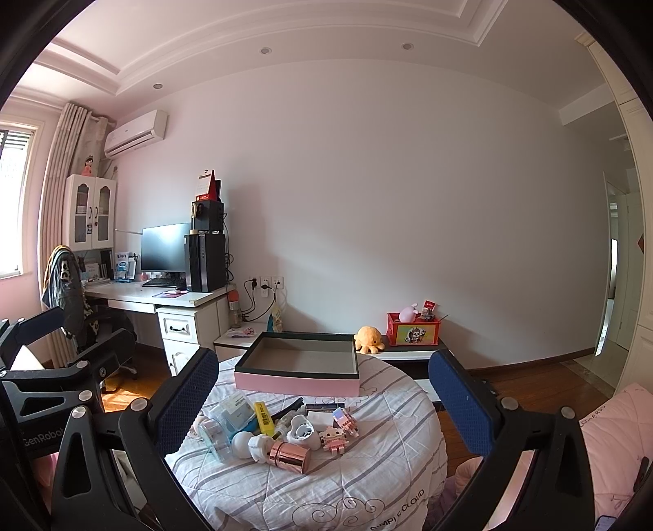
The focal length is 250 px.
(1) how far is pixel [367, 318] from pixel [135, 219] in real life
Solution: 222 cm
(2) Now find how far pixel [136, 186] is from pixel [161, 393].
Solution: 260 cm
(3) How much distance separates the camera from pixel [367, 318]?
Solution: 173 cm
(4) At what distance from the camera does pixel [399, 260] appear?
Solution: 166 cm
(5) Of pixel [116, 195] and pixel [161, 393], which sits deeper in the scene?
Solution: pixel [116, 195]
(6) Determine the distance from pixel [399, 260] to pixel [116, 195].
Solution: 275 cm
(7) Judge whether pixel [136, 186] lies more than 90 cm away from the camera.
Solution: yes
